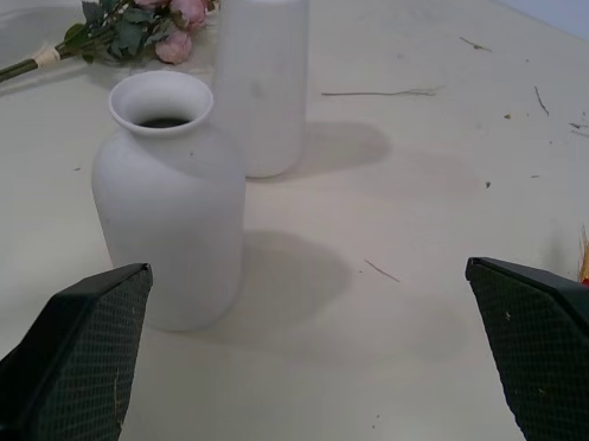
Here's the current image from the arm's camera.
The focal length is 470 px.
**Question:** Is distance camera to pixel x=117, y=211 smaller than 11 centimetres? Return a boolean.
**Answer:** False

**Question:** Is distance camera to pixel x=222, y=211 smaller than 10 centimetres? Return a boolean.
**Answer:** False

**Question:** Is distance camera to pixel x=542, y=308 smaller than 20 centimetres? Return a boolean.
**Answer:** True

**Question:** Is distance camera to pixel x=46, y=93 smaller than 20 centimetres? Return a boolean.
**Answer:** False

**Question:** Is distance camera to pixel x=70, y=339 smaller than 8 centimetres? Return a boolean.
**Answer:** True

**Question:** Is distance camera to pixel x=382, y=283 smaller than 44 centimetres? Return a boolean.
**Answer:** True

